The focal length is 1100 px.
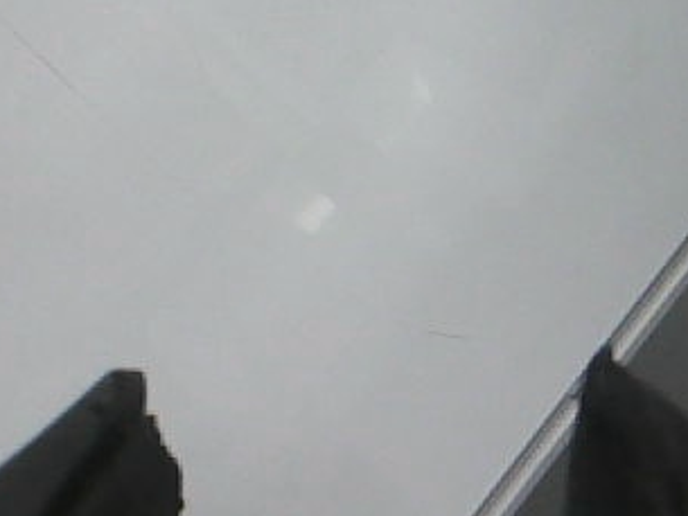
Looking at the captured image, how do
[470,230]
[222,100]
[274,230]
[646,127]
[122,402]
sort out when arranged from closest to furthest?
[122,402], [222,100], [274,230], [470,230], [646,127]

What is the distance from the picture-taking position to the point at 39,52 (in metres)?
0.285

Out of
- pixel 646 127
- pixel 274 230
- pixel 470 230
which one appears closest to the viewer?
pixel 274 230

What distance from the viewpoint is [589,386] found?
11.4 cm

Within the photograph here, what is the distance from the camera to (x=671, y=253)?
0.445 m

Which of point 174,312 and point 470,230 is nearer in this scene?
point 174,312

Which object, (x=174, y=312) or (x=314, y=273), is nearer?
(x=174, y=312)

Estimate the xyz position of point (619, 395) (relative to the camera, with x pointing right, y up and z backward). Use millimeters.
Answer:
(27, -14, -110)

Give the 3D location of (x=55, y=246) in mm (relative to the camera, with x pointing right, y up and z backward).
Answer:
(-79, 3, -306)

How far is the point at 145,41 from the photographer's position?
0.299m

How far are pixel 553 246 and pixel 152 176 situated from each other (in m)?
0.164

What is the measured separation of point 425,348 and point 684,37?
0.502 ft

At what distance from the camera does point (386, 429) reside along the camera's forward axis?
1.294ft

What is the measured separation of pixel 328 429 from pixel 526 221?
10.2 cm

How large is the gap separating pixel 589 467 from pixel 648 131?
32.3cm

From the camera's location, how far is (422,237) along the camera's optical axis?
374 mm

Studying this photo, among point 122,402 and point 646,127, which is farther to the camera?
point 646,127

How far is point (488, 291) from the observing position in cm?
39.8

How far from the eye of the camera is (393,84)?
347mm

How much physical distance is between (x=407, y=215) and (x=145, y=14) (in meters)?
0.115

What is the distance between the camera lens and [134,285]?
1.059ft

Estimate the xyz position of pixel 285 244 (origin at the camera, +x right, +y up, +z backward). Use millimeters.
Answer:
(-18, 4, -346)

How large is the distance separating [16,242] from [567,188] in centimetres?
19.9
